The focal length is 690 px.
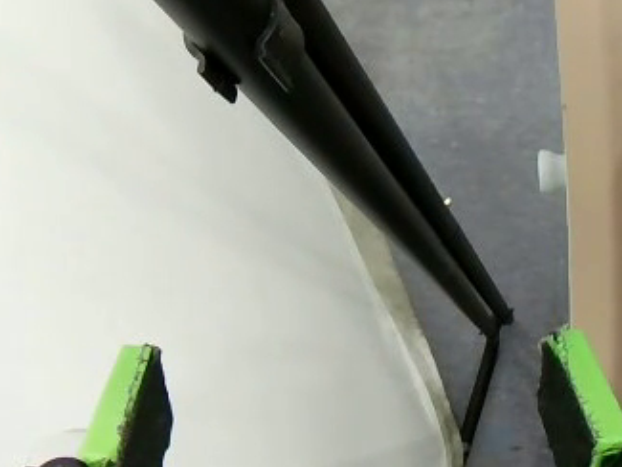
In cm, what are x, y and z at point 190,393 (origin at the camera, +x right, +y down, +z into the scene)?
(-9.1, 12.0, 50.8)

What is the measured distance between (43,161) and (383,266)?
0.90 meters

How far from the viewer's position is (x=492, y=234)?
1.28 metres

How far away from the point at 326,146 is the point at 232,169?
0.59 meters

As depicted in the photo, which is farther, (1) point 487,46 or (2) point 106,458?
(1) point 487,46

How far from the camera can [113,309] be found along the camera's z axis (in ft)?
1.53

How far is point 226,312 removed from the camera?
636mm

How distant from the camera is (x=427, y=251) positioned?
47.9 cm

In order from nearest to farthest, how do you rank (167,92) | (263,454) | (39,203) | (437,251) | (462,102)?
1. (39,203)
2. (437,251)
3. (263,454)
4. (167,92)
5. (462,102)

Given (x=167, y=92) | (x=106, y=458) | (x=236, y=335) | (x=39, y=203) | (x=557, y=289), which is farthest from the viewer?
(x=557, y=289)

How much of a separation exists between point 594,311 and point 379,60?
1149 millimetres

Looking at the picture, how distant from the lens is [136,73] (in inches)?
28.21

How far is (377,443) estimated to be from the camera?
2.790ft

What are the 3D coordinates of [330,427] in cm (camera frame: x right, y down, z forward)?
(1.8, 21.1, 73.7)

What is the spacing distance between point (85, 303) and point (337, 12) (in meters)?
1.21

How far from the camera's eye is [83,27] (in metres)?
0.63

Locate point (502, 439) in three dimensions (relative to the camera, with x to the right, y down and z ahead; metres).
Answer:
(0.334, 0.376, 1.184)

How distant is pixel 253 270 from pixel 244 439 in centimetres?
24.2

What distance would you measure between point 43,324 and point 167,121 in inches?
15.32

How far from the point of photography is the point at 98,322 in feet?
1.46

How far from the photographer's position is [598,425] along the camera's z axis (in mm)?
101

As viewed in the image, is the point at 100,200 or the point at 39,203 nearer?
the point at 39,203

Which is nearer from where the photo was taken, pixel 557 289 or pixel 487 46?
pixel 557 289
